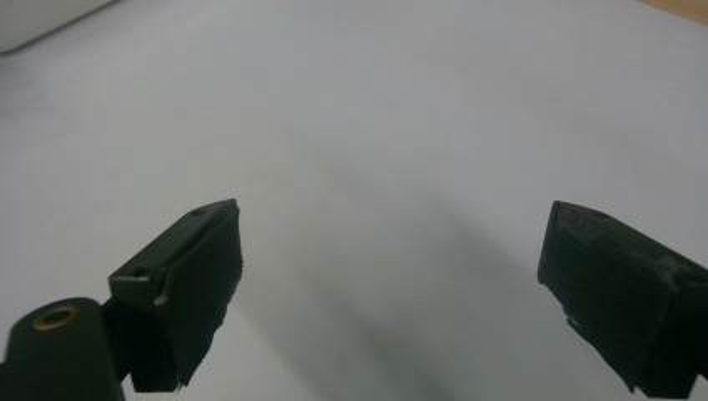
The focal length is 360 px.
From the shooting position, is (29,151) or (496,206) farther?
(29,151)

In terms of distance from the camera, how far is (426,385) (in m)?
0.159

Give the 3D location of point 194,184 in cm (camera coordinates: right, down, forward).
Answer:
(-9.3, -0.9, 21.2)

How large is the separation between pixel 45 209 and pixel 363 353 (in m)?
0.196

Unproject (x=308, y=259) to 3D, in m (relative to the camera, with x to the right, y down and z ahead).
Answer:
(-0.023, 0.031, 0.189)

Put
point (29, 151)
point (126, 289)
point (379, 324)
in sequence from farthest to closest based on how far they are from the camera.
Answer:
point (29, 151)
point (379, 324)
point (126, 289)

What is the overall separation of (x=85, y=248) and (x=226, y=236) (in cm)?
16.2

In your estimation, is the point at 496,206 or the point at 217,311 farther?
the point at 496,206

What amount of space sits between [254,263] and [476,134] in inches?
5.98

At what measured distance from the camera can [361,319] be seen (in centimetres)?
17.3

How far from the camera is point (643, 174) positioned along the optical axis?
0.683ft

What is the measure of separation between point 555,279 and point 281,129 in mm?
184

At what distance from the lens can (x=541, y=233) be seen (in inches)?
7.56

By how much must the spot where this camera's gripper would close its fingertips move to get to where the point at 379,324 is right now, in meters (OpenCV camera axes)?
(0.004, 0.053, 0.059)

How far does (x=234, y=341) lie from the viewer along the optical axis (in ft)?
0.558

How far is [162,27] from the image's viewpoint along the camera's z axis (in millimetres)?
283

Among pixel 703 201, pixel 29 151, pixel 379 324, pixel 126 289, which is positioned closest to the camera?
pixel 126 289

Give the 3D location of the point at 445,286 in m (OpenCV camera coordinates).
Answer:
(0.045, 0.043, 0.180)

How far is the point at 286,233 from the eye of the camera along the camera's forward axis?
0.196 meters

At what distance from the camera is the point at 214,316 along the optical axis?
0.078 meters

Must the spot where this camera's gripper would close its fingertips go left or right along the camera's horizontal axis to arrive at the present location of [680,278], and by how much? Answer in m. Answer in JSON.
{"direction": "right", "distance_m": 0.046}

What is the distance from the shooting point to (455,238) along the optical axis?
19.2 centimetres

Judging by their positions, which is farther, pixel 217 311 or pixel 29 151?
pixel 29 151

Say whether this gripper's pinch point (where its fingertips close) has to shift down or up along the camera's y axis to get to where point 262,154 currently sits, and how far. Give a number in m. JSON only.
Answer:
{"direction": "up", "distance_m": 0.034}

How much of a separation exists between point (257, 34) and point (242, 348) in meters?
0.225

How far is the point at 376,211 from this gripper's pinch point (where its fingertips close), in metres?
0.089

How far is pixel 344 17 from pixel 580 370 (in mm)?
275
